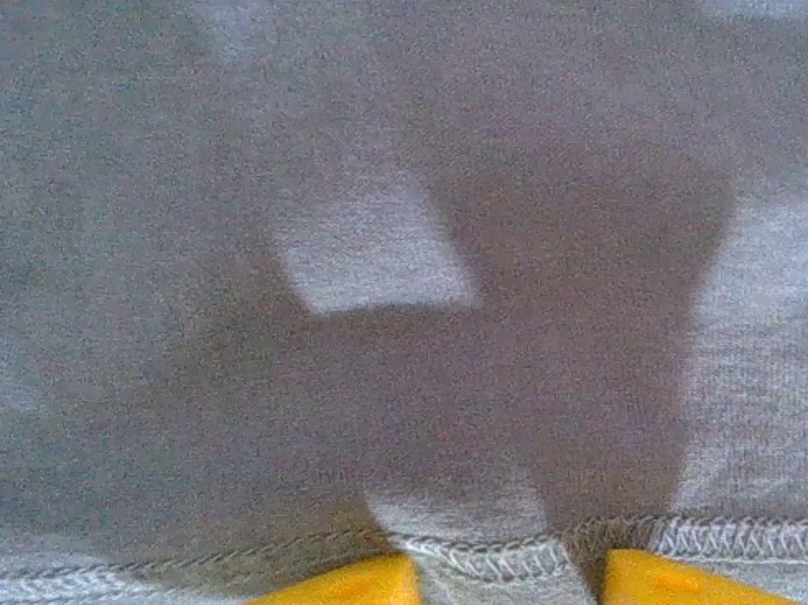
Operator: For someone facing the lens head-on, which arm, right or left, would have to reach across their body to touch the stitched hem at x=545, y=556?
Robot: right
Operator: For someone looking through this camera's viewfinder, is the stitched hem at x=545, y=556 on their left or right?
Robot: right
